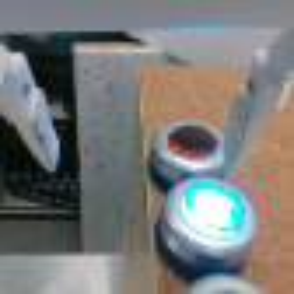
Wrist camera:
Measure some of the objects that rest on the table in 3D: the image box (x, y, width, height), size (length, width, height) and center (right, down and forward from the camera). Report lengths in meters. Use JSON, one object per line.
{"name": "round silver push light", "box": [158, 178, 101, 95], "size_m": [0.063, 0.058, 0.044], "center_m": [0.041, 0.060, 0.262]}

